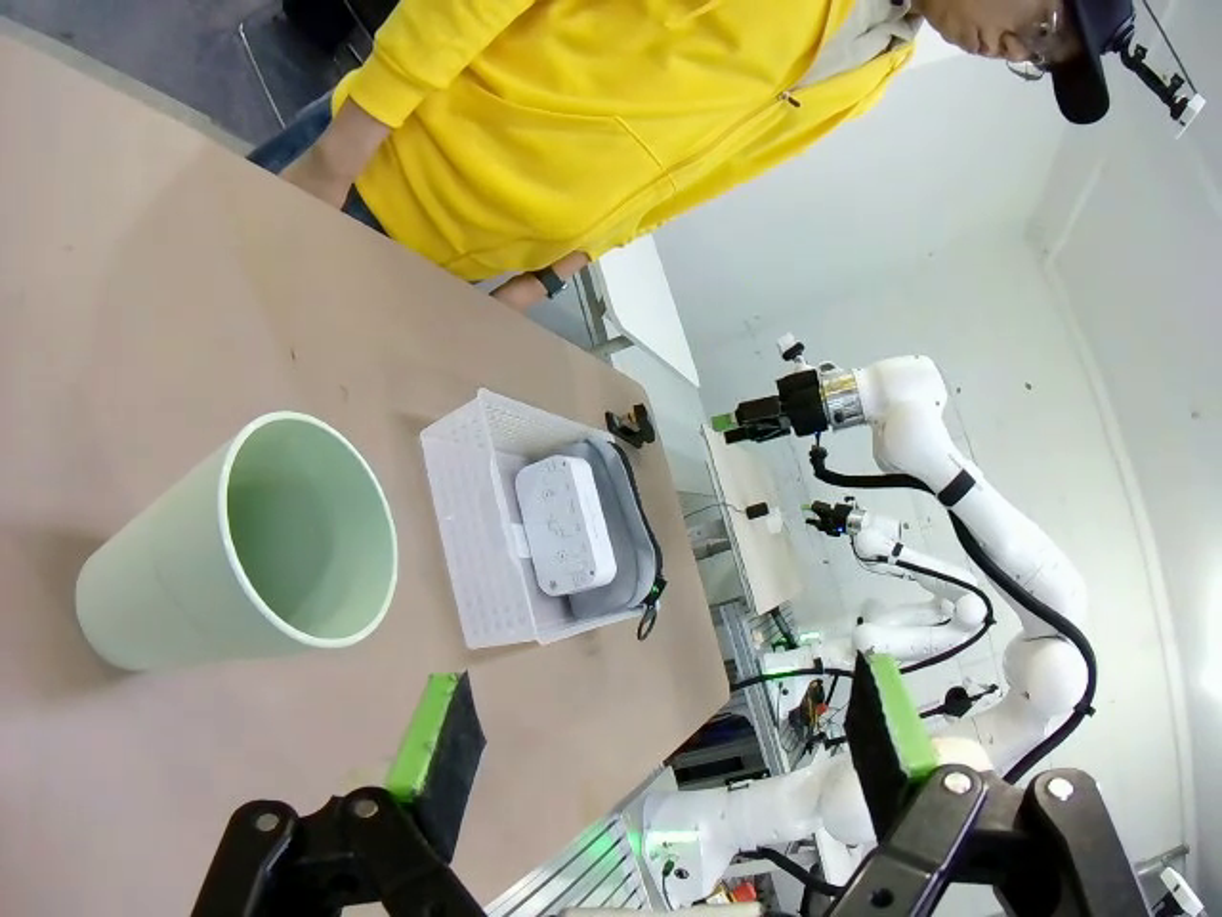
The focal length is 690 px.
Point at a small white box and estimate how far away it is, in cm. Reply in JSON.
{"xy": [558, 495], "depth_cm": 68.9}
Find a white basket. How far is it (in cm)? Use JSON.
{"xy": [482, 444], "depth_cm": 54.8}
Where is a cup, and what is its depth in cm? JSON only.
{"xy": [264, 554], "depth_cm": 29.1}
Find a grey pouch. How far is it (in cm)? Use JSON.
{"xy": [638, 583], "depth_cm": 69.9}
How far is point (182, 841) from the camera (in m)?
0.266
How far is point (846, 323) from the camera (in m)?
3.566
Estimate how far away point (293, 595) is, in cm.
27.8
